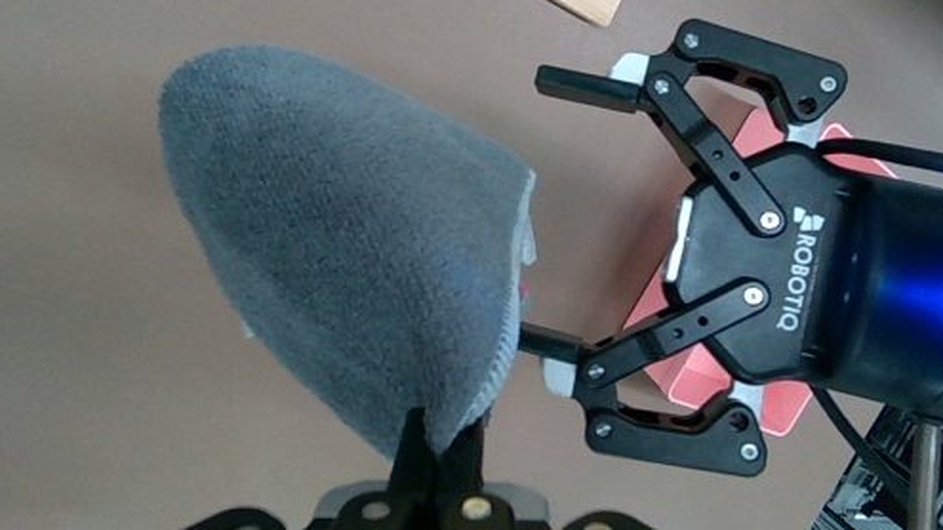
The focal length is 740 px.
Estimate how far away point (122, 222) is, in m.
0.53
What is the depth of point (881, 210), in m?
0.24
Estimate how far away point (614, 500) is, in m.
0.94
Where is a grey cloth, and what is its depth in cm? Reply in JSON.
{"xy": [362, 224], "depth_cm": 16.2}
